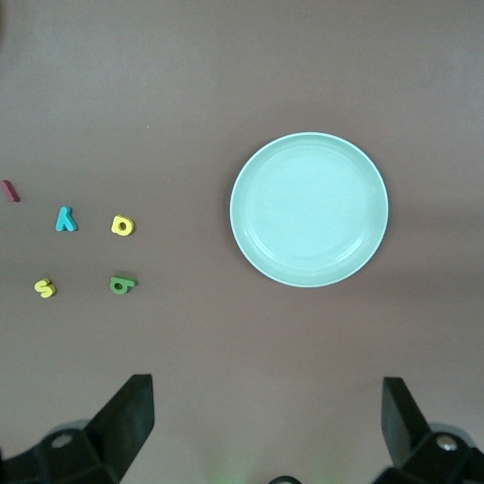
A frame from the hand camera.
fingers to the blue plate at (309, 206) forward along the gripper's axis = 356 mm.
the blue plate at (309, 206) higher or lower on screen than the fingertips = Higher.
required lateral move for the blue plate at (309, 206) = Right.
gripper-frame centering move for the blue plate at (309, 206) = Right 30 mm, then up 68 mm.
